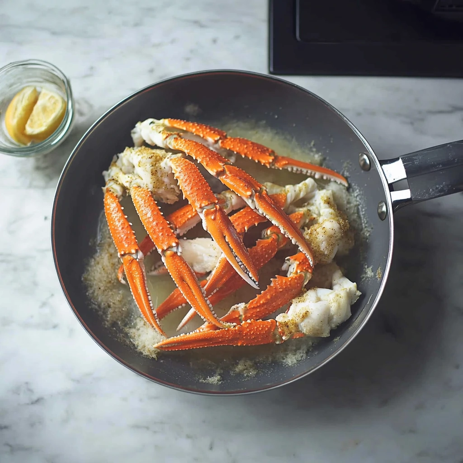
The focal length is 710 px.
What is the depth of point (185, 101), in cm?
69.2
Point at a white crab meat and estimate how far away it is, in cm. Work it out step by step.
Location: (320, 309)
Endpoints: (281, 332), (356, 287)
Apparent size = √((356 - 281)² + (332 - 287)²) = 87 px
True size ≈ 7.6 cm
Distance from the camera = focal length × true size / apparent size = 710 × 7.6 / 87 = 62.0 cm
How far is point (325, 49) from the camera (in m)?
0.714
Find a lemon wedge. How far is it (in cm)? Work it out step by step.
Location: (20, 114)
Endpoints: (14, 139), (27, 87)
Apparent size = √((27 - 14)² + (139 - 87)²) = 54 px
True size ≈ 5.3 cm
Distance from the camera = focal length × true size / apparent size = 710 × 5.3 / 54 = 69.7 cm
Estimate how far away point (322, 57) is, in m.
0.714
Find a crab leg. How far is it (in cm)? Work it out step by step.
Location: (254, 151)
Endpoints: (162, 119), (347, 182)
Apparent size = √((347 - 162)² + (182 - 119)²) = 195 px
True size ≈ 17.8 cm
Distance from the camera = focal length × true size / apparent size = 710 × 17.8 / 195 = 64.8 cm
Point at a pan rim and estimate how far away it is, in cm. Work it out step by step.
Location: (205, 73)
Endpoints: (53, 210), (390, 249)
Apparent size = √((390 - 53)² + (249 - 210)²) = 339 px
True size ≈ 29.8 cm
Distance from the camera = focal length × true size / apparent size = 710 × 29.8 / 339 = 62.4 cm
